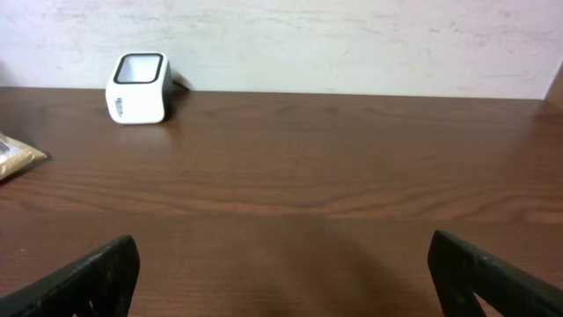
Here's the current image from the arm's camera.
* **the packet at <20, 155> from gripper fingertips (mm):** 425
